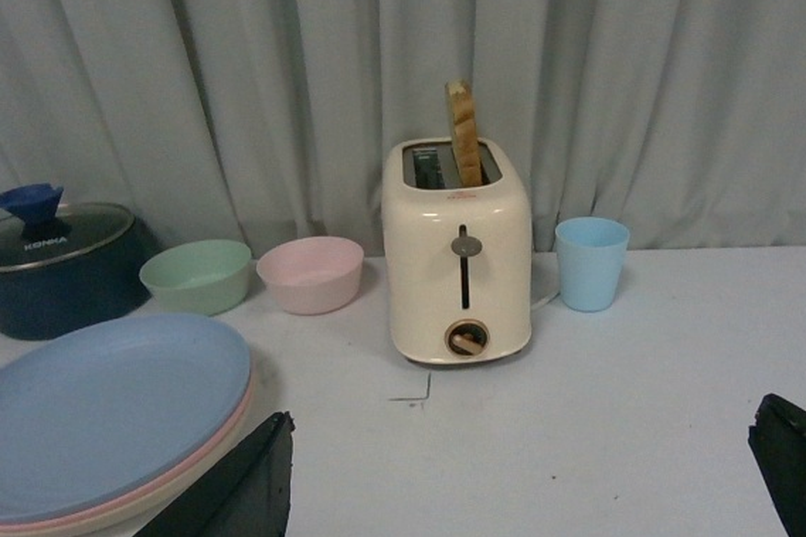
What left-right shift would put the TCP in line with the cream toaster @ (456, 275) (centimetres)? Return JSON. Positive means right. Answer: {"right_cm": -0.7}
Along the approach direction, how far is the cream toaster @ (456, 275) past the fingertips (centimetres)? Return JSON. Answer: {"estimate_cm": 33.6}
